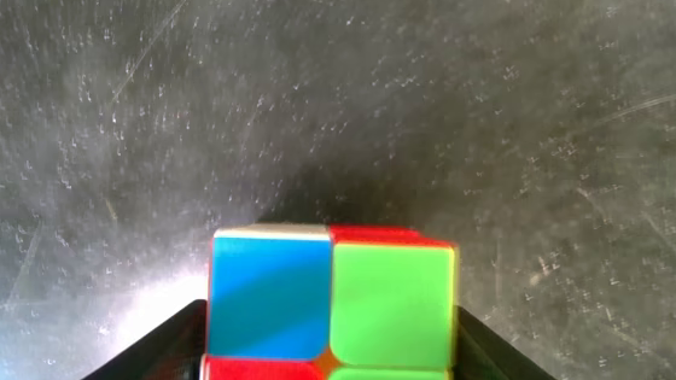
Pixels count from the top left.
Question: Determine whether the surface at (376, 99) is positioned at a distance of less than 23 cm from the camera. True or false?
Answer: True

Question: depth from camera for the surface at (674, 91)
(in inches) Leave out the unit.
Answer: 5.4

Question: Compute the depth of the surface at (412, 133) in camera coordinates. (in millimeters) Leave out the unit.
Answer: 134

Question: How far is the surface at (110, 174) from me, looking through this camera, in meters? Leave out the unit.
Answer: 0.131

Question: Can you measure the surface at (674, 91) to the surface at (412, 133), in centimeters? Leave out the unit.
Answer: 9.1

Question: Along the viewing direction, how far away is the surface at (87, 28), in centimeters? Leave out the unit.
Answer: 13.4

